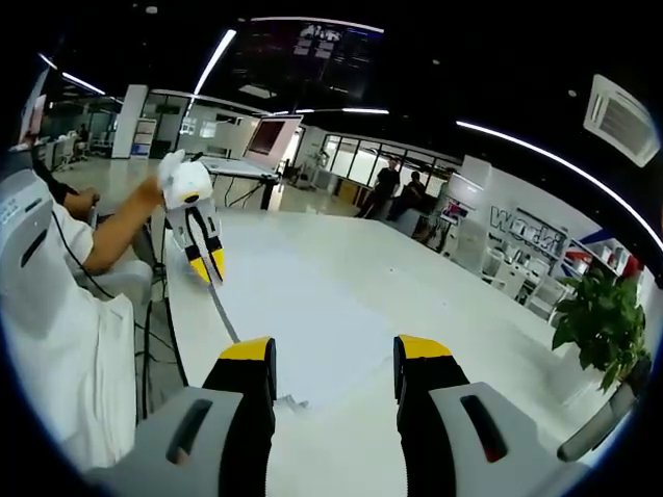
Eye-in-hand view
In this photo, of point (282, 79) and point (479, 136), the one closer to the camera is point (282, 79).
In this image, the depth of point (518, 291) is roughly 74.1in.
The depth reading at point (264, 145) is 32.3in.
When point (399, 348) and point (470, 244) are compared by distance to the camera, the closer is point (399, 348).
